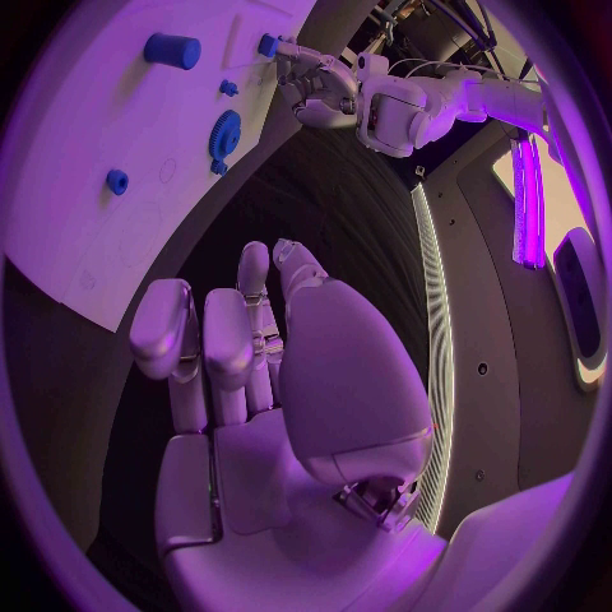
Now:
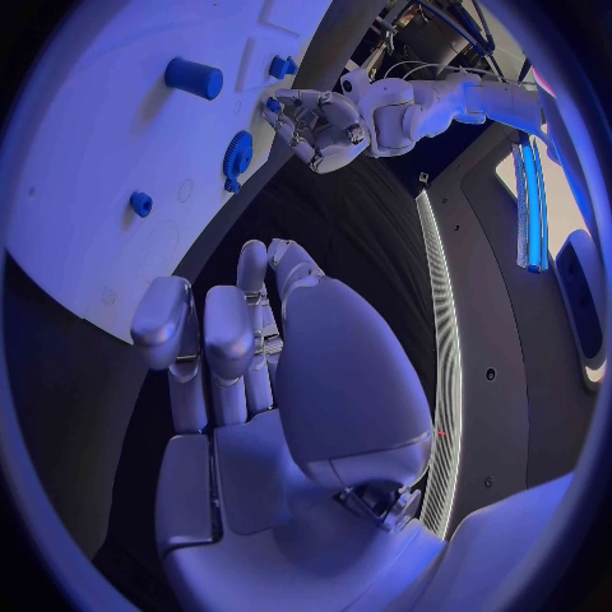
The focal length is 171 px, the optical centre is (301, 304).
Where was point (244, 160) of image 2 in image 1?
[230, 140]
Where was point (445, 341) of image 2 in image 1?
[437, 334]
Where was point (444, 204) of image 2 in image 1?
[439, 198]
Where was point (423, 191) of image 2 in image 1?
[419, 185]
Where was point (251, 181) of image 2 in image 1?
[240, 164]
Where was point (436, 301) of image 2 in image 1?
[430, 294]
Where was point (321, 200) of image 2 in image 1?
[315, 189]
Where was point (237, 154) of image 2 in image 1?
[224, 134]
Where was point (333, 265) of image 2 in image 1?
[326, 256]
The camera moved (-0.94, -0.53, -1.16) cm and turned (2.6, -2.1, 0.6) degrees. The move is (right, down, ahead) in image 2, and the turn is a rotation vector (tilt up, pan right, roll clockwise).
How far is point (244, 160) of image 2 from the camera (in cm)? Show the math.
Same point in image 1: (230, 140)
Lens distortion: too large to triangulate
Estimated depth ~ 20.8 cm
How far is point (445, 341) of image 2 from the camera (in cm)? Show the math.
Same point in image 1: (437, 334)
Lens distortion: too large to triangulate
Estimated depth ~ 141.1 cm
